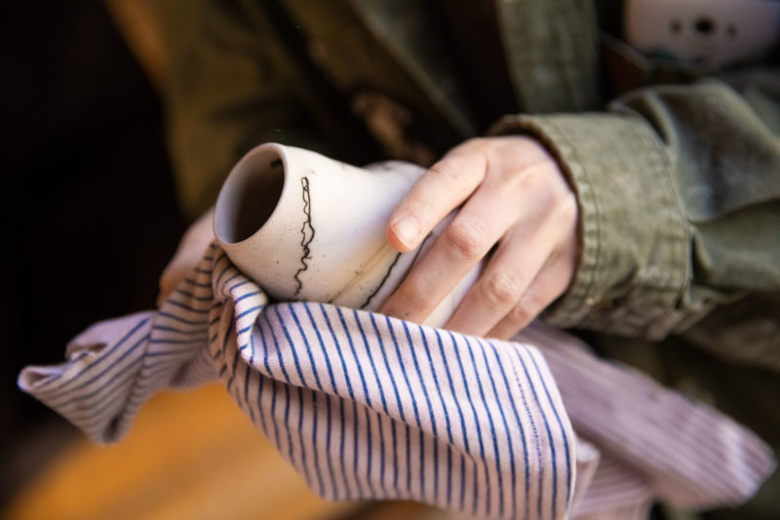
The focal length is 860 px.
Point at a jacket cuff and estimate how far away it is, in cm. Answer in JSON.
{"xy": [617, 223], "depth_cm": 42.1}
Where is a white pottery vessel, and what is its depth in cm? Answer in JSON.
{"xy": [320, 227], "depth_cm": 35.8}
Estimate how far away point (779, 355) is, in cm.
47.8
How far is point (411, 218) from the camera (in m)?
0.37
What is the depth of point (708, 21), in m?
0.50
